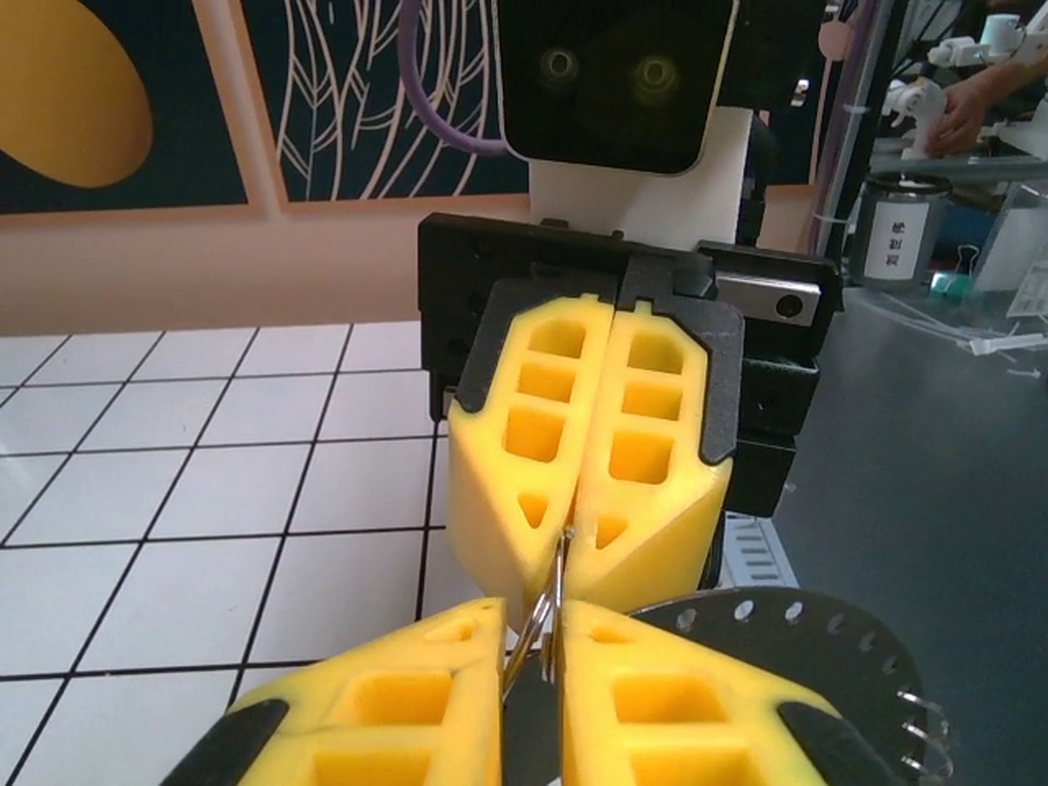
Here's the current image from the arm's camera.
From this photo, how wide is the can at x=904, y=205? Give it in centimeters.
~8.1 cm

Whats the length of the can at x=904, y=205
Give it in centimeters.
~11.8 cm

